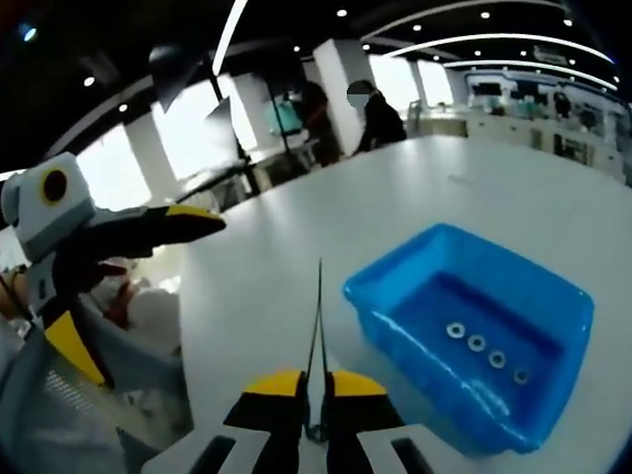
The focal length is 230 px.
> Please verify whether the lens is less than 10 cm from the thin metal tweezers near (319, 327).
No
